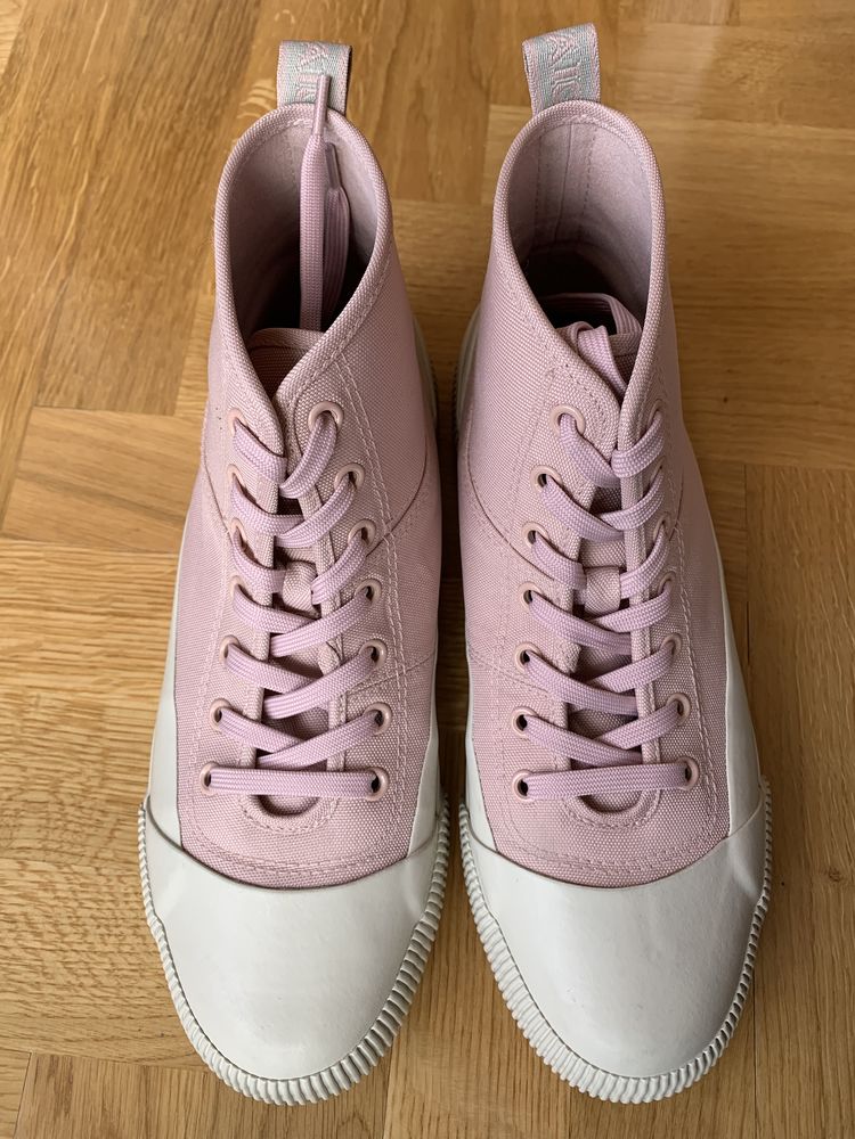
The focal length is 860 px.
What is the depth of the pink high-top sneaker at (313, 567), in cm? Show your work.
Edge pixels: (294, 39), (294, 1102)
Real span across the view ≈ 31.6 cm
Span in the image = 1102 - 39 = 1063 px
Depth = focal length * real span / span in the image = 860 * 31.6 / 1063 = 25.6 cm
